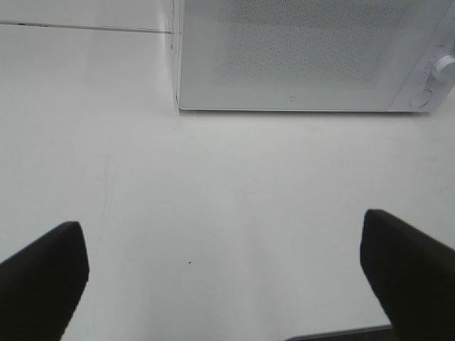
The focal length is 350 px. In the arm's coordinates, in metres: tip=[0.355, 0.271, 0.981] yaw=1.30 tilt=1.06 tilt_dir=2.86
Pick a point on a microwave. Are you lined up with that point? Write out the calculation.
Microwave: at (306, 54)
Where the gripper would land if lowered straight down: below the image
Gap right in the image ≈ 0.113 m
Gap up in the image ≈ 0.347 m
Image right, in the arm's axes = (cos(yaw), sin(yaw)) = (cos(1.30), sin(1.30)) = (0.267, 0.964)
Image up, in the arm's axes = (-sin(yaw), cos(yaw)) = (-0.964, 0.267)
Move = gap right × image right + gap up × image up = 0.113 × (0.267, 0.964) + 0.347 × (-0.964, 0.267) = (-0.304, 0.202) m
Target = tip + move = (0.355, 0.271) + (-0.304, 0.202) = (0.051, 0.473) m
Length of the move = √((-0.304)² + 0.202²) = 0.365 m
Lined up (within 0.02 m)? 0.365 ≥ 0.02, so no
